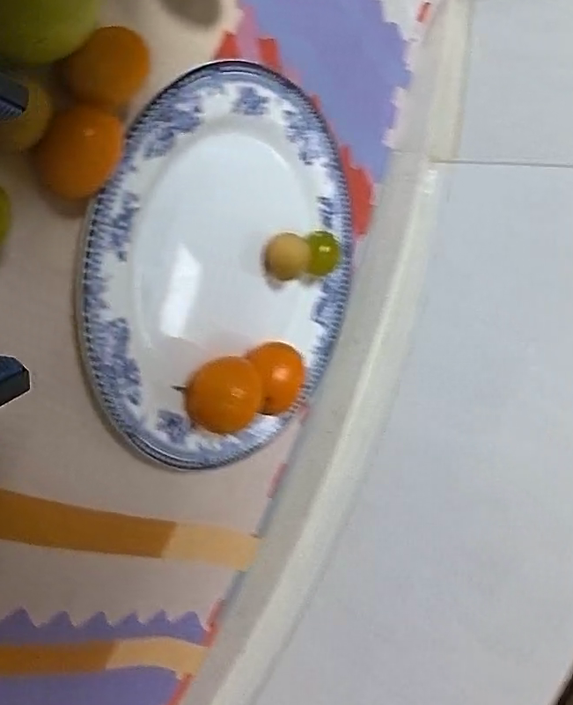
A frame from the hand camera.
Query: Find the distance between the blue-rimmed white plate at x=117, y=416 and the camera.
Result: 23.0 centimeters.
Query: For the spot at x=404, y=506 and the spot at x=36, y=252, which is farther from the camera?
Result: The spot at x=404, y=506.
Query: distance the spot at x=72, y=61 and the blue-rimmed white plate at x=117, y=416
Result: 15.0 centimeters.
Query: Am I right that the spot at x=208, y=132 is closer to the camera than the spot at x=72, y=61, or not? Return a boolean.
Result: False
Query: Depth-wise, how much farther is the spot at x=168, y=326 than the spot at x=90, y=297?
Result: 5.3 centimeters.
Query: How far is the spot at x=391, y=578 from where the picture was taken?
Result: 32.7 centimeters.
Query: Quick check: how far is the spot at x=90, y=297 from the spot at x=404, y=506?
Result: 24.1 centimeters.
